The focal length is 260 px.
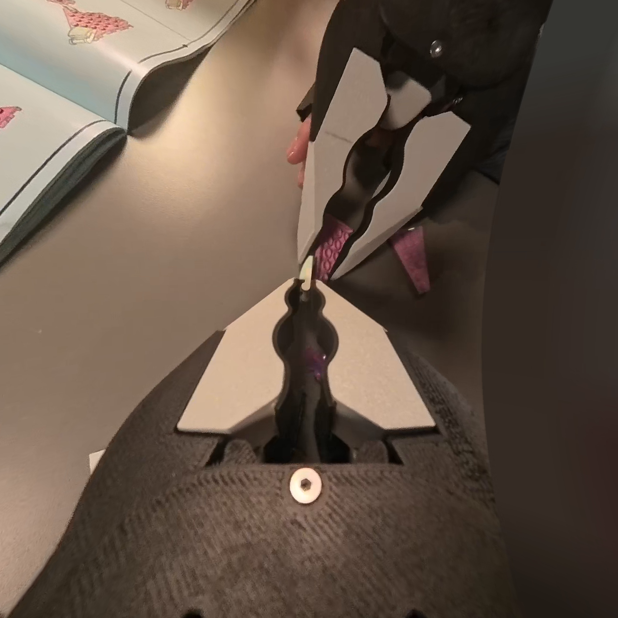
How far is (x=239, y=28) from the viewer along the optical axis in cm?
20.7

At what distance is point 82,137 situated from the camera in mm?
134

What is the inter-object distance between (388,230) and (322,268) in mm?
44

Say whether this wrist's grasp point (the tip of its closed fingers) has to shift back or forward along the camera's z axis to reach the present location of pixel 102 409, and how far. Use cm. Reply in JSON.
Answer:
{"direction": "back", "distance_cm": 3.7}

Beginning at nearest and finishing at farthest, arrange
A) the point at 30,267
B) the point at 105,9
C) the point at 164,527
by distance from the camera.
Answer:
the point at 164,527 < the point at 30,267 < the point at 105,9

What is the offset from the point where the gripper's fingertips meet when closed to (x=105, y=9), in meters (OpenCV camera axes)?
(-0.131, -0.176, 0.014)

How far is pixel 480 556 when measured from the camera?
0.04 m

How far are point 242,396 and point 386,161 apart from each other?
0.619 feet

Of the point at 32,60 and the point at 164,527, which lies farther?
the point at 32,60

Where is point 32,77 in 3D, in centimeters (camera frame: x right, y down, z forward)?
(-15.6, -13.0, 14.6)

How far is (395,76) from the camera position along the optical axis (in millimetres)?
131

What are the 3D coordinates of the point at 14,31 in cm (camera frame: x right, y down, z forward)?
(-15.7, -14.8, 13.8)

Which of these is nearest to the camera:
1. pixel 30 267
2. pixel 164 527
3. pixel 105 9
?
pixel 164 527

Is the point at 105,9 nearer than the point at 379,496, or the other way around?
the point at 379,496

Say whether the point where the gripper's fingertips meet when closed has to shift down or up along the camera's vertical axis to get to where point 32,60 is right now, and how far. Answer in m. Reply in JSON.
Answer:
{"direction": "up", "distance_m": 0.121}

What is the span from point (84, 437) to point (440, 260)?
236 millimetres

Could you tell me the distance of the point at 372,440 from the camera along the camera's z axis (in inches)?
2.59

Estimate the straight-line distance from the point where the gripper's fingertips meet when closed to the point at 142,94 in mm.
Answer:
163

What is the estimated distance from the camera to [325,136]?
0.421 ft

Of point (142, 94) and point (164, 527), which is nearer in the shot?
point (164, 527)

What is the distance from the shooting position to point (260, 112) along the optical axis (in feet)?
0.62

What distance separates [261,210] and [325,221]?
0.138ft

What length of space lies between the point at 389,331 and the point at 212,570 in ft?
0.49

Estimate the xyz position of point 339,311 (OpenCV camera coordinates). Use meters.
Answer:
(0.012, 0.001, 0.106)

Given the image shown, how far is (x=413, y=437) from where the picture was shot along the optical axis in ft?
0.21

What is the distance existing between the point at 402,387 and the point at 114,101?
8.31 inches

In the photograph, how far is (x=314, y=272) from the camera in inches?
6.30
